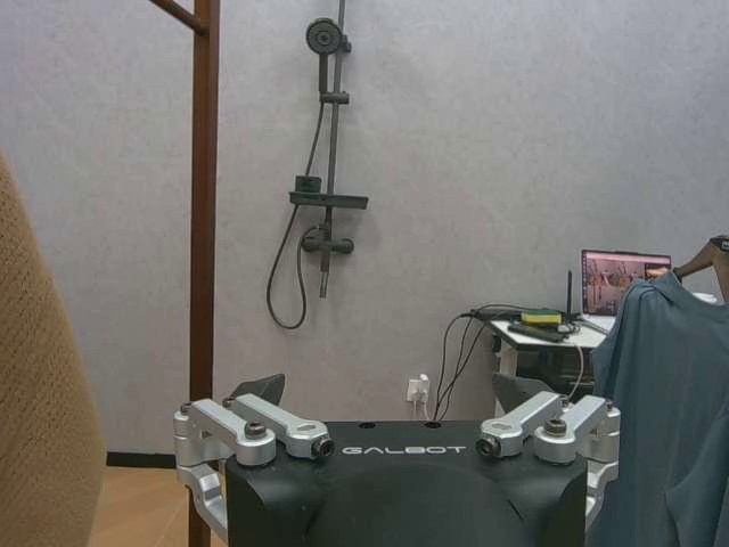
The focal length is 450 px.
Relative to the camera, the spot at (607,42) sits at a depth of 1.643 metres.
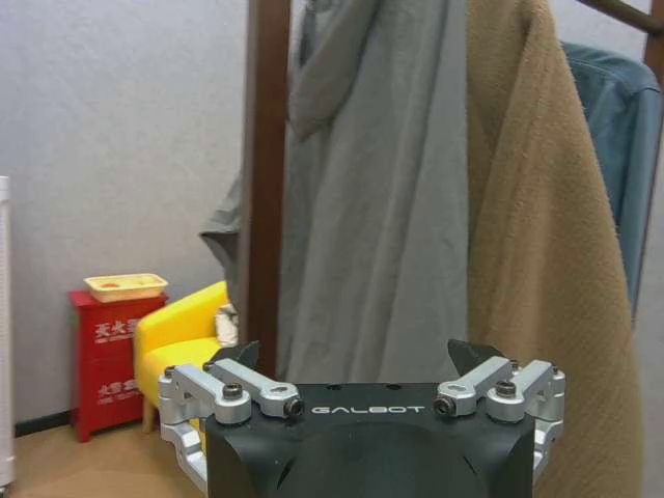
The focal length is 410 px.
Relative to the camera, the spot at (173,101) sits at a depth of 1.753 metres.
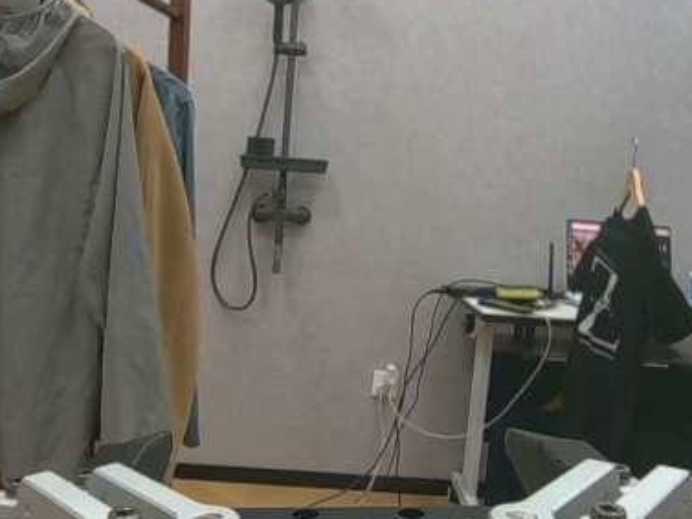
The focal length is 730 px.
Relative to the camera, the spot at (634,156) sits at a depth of 2.289 metres.
